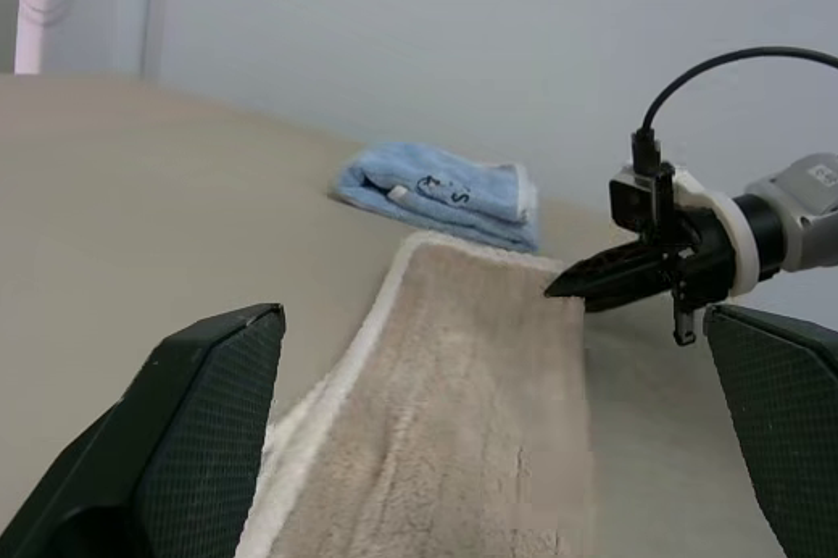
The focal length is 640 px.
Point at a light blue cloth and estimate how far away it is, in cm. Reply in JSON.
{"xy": [423, 186], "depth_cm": 47.1}
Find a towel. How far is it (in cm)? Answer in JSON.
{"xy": [419, 513], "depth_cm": 19.2}
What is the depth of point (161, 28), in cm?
79.9
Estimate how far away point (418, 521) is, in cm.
18.8
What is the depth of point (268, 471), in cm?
19.7
